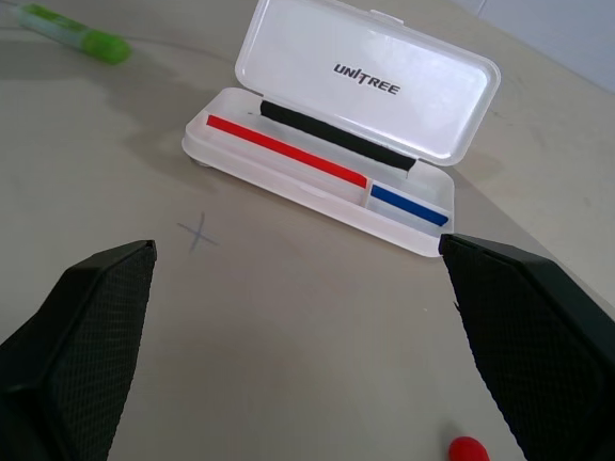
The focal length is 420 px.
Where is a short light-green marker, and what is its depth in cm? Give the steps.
Pixel: (76, 35)
Edges: (16, 12), (128, 56)
Apparent size = √((128 - 16)² + (56 - 12)²) = 120 px
Real size ≈ 11.0 cm
Depth = focal length · real size / apparent size = 420 · 11.0 / 120 = 38.5 cm
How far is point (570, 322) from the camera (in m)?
0.061
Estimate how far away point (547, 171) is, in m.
0.424
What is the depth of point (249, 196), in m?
0.293
